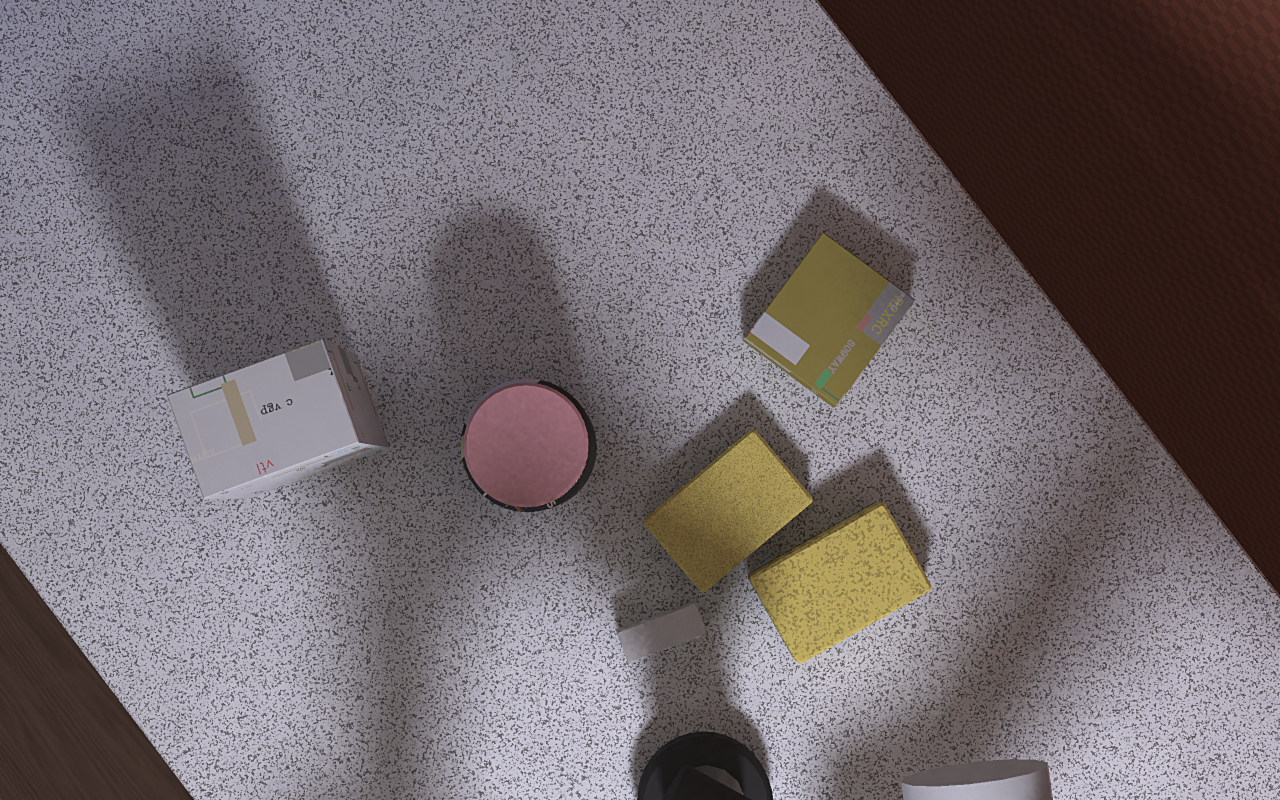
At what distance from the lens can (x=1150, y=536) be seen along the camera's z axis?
1449 millimetres

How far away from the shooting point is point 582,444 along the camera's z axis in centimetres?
134.3

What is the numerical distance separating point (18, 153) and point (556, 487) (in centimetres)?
43.3

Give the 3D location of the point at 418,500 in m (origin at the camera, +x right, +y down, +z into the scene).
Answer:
(-0.145, 0.066, 1.449)

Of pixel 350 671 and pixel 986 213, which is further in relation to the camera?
pixel 986 213

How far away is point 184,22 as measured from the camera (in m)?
1.462

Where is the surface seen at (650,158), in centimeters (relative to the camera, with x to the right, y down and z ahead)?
(0.7, -15.9, 145.8)

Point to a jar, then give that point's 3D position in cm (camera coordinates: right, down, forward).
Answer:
(528,445), at (-6.7, 2.8, 134.3)

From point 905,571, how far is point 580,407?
0.234 metres

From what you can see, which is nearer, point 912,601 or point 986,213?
point 912,601

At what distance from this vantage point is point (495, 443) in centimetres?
134.3

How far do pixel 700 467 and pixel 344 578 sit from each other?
24.3 cm

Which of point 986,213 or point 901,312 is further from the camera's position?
point 986,213

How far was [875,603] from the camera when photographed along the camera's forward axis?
1.407 metres

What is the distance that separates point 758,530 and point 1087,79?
46.6cm

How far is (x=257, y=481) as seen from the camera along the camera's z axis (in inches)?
51.47

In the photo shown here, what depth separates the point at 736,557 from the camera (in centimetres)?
142.0

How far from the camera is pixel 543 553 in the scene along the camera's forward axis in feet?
4.751
